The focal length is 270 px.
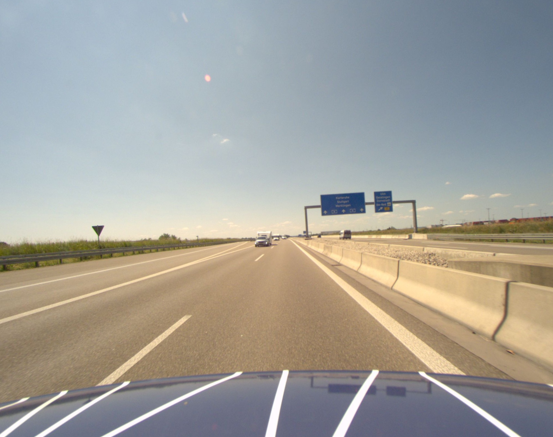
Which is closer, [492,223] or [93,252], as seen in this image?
[93,252]

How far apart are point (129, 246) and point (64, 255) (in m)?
14.2

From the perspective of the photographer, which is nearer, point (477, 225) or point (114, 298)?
point (114, 298)

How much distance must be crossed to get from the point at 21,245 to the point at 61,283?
15.2 meters

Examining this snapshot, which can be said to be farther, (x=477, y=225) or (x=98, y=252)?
(x=477, y=225)

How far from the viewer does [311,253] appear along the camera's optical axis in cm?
2309

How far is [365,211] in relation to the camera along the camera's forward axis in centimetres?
5222

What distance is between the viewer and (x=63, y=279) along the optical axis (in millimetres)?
12356

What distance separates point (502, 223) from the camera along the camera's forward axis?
32.5 meters

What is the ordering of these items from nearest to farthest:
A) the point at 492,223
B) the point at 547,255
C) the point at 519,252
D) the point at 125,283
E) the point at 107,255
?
the point at 125,283
the point at 547,255
the point at 519,252
the point at 107,255
the point at 492,223

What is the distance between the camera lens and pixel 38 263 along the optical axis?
1830 centimetres

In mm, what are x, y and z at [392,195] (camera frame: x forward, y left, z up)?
(52238, -23210, 4613)

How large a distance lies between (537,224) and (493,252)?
17.2m

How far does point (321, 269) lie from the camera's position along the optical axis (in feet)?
40.2

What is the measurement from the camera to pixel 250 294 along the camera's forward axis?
7.51m

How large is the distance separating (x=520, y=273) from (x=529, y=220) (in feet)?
116

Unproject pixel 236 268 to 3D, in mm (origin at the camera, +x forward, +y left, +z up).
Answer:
(13915, 2060, -2652)

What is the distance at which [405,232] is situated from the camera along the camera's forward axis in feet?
192

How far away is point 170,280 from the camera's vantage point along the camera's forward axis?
422 inches

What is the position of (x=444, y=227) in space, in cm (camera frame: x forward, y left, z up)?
(4489, -2931, -156)

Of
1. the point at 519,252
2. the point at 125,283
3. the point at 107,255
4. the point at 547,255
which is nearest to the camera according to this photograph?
the point at 125,283

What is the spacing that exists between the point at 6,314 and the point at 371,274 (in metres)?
10.1

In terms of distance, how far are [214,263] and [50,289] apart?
8.42 m
